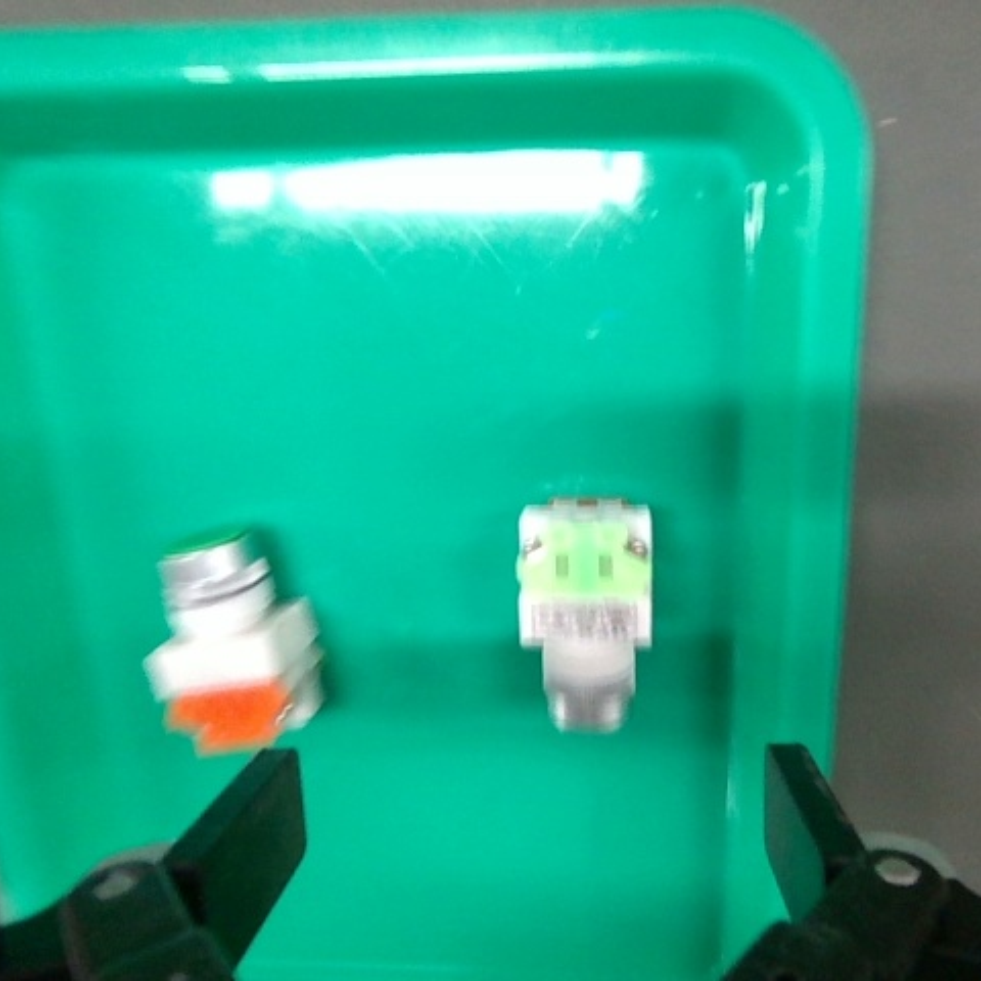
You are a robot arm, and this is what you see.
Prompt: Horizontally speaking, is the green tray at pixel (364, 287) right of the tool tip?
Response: no

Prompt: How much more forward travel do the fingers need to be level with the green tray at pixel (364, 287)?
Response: 7.7 centimeters

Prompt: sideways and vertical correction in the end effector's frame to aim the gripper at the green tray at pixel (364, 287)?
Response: left 5.5 centimeters, then up 11.8 centimeters

